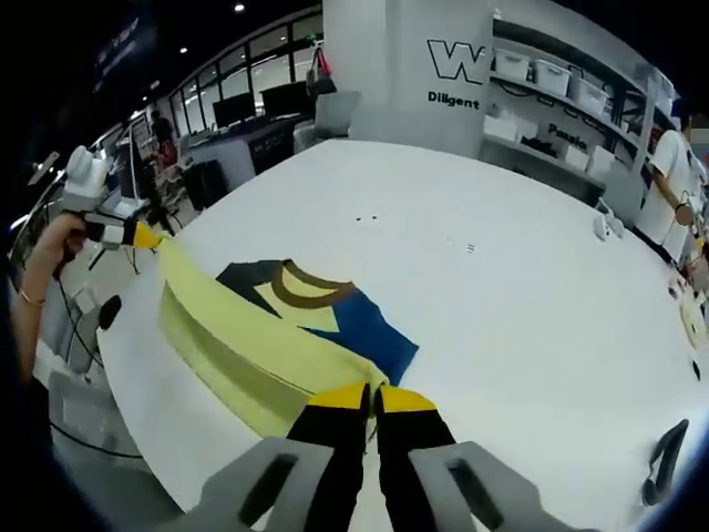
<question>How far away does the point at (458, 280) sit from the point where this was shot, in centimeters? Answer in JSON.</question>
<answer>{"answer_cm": 34.9}</answer>
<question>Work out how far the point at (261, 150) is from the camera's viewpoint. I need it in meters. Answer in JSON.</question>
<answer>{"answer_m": 1.782}</answer>
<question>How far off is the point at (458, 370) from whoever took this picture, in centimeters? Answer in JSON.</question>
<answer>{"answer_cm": 25.2}</answer>
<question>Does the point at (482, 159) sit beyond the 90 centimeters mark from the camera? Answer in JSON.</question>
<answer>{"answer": true}</answer>
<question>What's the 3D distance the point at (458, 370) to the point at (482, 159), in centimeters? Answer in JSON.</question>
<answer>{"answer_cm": 229.8}</answer>
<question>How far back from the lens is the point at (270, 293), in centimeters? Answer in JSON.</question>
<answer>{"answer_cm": 33.5}</answer>
